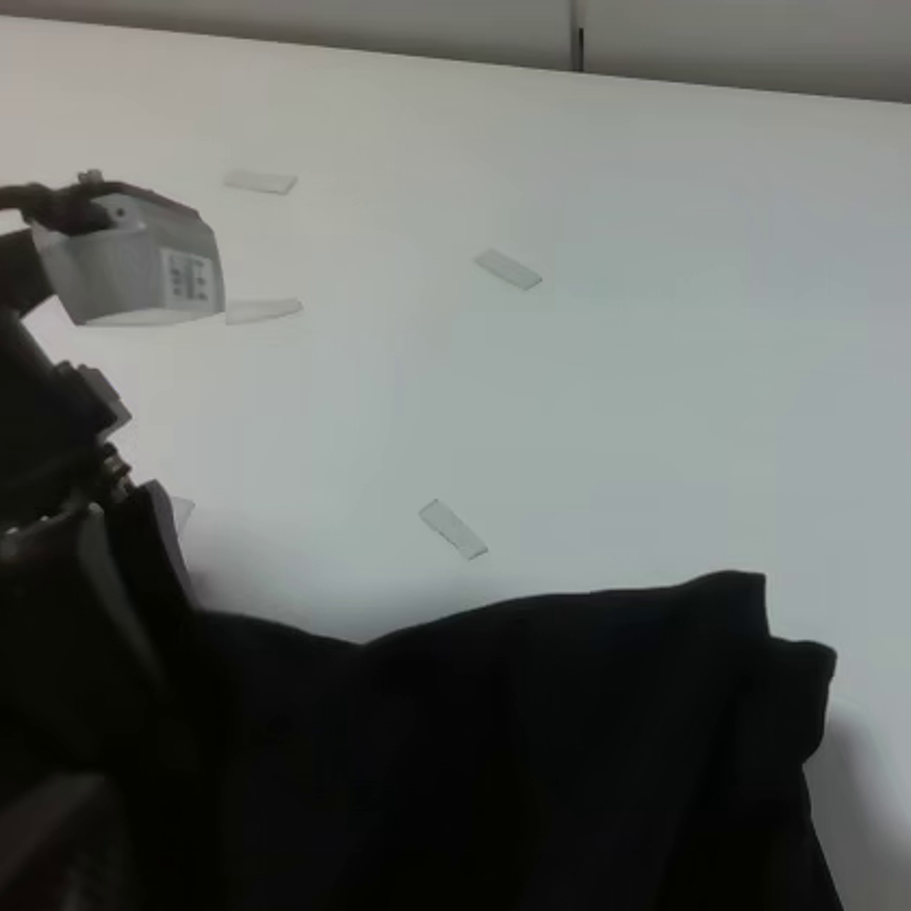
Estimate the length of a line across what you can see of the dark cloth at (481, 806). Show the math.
Physical size ≈ 16.7 cm
Edge pixels: (224, 806), (807, 806)
Size in the image = 807 − 224 = 583 px
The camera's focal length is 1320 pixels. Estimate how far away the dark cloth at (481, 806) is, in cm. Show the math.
Depth = focal length × physical size ÷ size in the image = 1320 × 16.7 ÷ 583 = 37.8 cm
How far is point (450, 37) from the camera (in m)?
0.708
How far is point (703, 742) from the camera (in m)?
0.389
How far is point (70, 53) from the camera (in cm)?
68.8
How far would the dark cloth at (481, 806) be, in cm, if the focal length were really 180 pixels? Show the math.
Depth = focal length × physical size ÷ size in the image = 180 × 16.7 ÷ 583 = 5.2 cm
